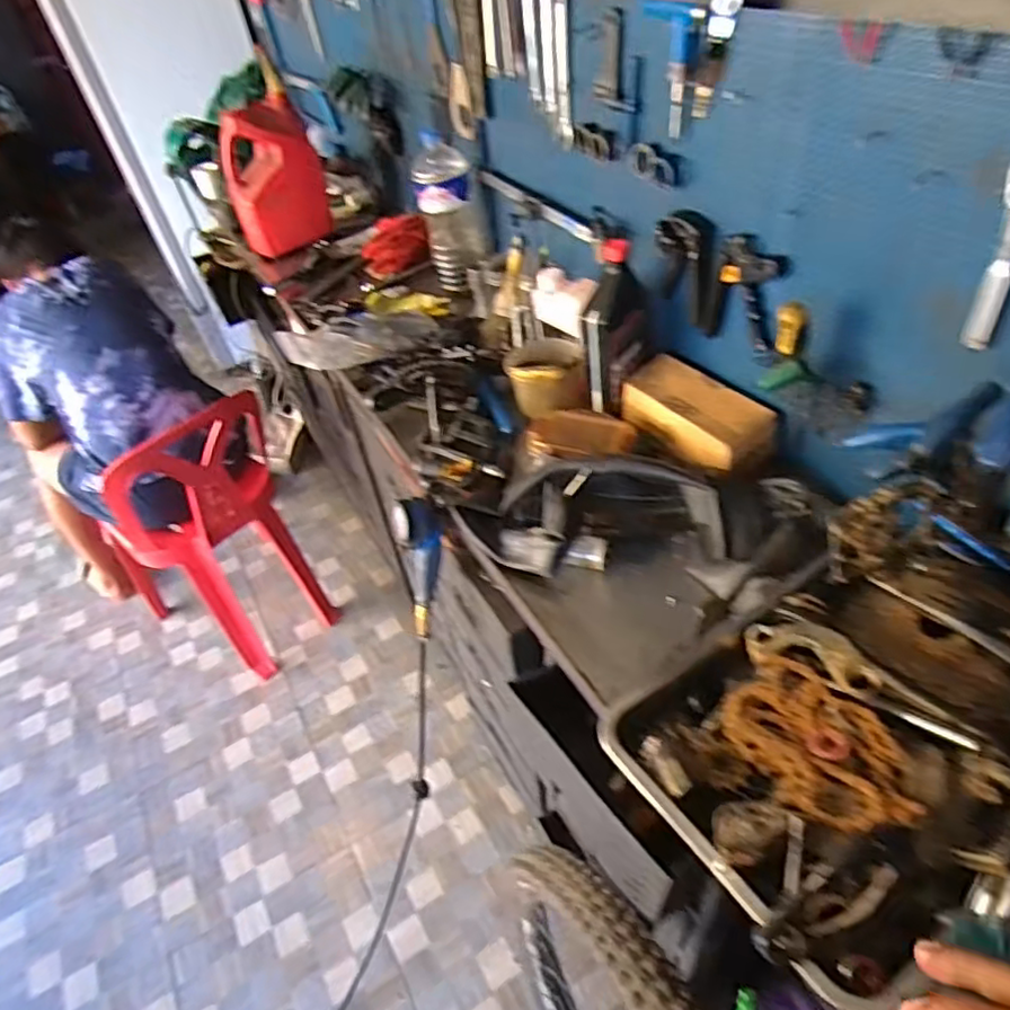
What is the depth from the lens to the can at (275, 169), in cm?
160.9
